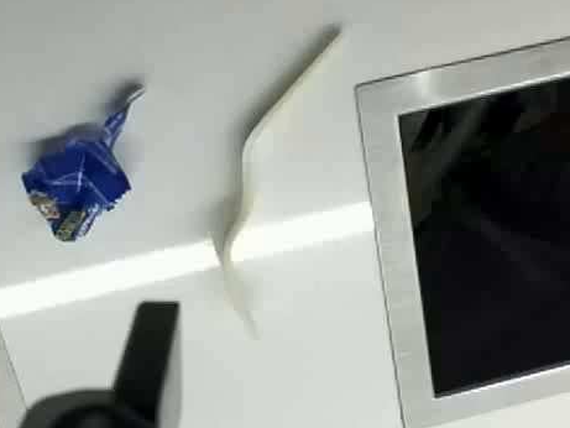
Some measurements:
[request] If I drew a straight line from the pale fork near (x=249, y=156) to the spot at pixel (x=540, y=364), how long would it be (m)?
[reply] 0.200 m or so.
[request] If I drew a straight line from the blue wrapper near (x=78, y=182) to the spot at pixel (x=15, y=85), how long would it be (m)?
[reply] 0.048 m or so.
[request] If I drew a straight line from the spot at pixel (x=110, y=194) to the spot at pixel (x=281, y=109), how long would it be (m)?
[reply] 0.084 m or so.
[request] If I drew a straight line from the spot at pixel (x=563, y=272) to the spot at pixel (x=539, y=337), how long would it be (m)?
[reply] 0.036 m or so.
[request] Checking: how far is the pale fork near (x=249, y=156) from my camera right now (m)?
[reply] It's roughly 0.401 m from the lens.
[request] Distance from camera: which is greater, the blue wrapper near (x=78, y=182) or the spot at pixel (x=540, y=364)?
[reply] The spot at pixel (x=540, y=364).
